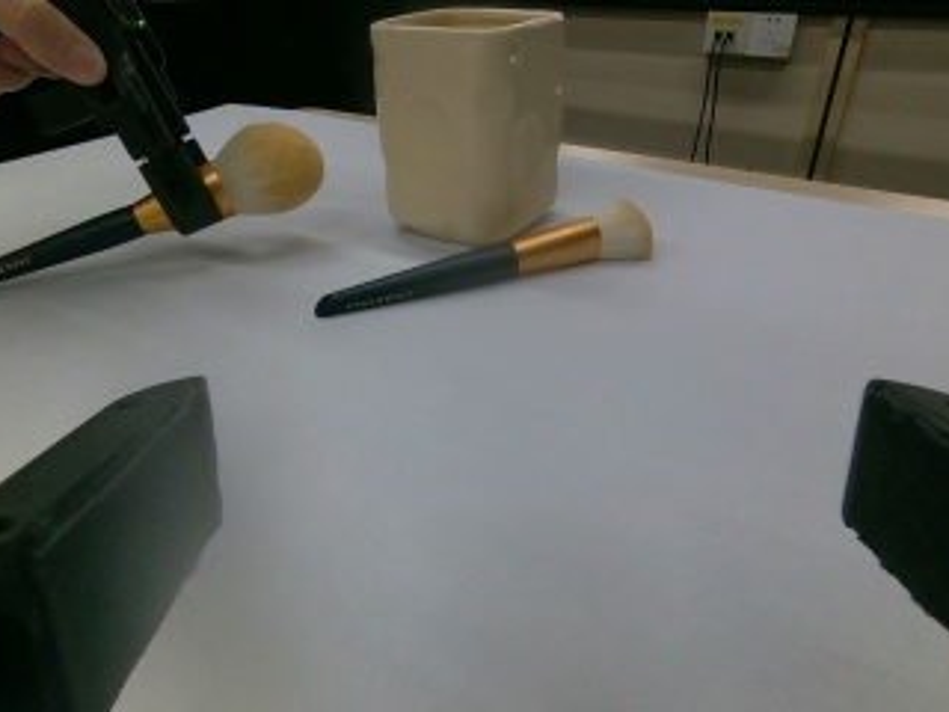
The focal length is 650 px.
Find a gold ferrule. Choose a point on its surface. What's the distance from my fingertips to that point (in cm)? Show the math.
Where the fingertips would meet: at (521, 392), depth ≈ 11.2 cm
Gold ferrule: at (564, 244), depth ≈ 31.9 cm
Ahead = object depth − fingertip depth = 31.9 − 11.2 = 20.7 cm
Right of the fingertips ≈ 3.8 cm
Down from the fingertips ≈ -6.1 cm
Distance = √(ahead² + right² + down²) = √(20.7² + 3.8² + (-6.1)²) = 21.9 cm
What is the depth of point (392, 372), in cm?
25.5
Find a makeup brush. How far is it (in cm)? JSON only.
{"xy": [609, 235], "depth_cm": 32.3}
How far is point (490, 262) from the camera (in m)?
0.309
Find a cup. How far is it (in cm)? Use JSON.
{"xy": [470, 60], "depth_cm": 29.2}
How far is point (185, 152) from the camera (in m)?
0.314
